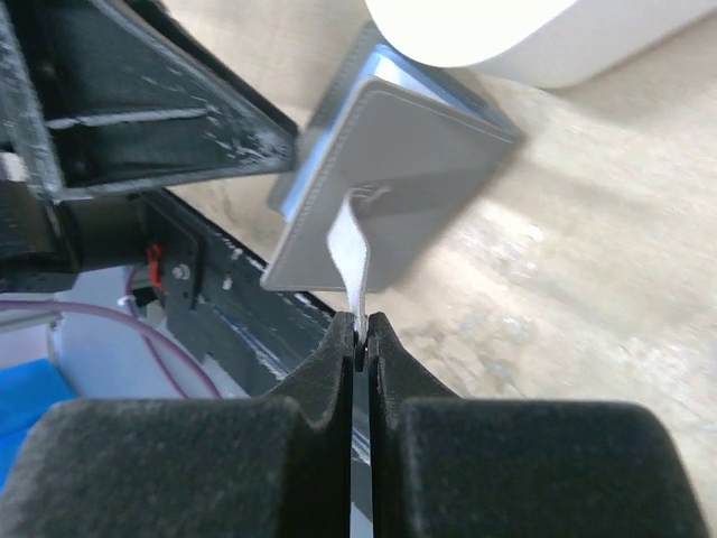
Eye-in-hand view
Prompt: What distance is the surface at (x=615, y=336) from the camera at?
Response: 6.9 inches.

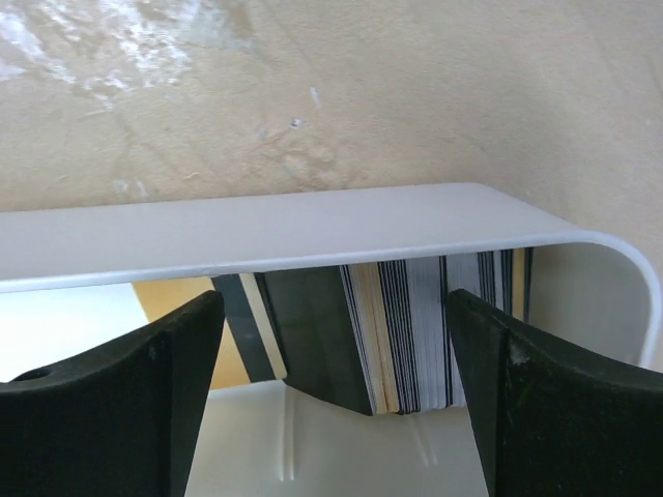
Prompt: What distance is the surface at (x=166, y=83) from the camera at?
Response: 6.0 inches.

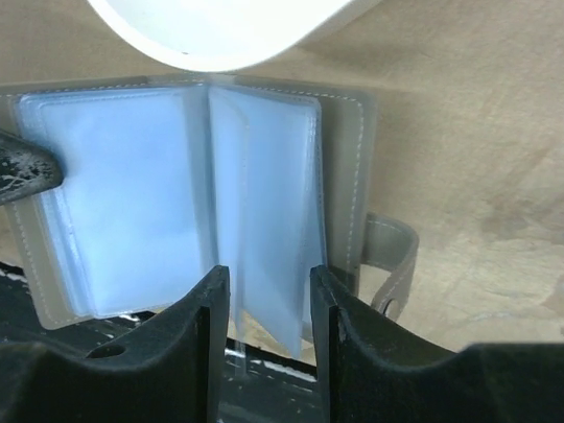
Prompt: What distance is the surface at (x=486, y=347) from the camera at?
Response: 1.4 inches.

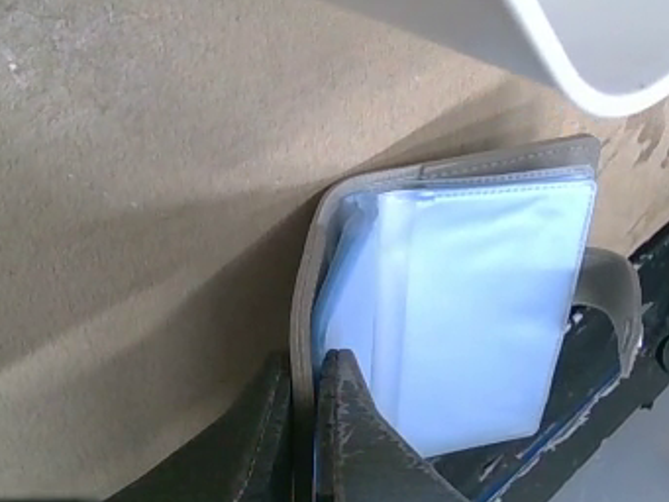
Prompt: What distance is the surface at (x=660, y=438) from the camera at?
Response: 19.6 inches.

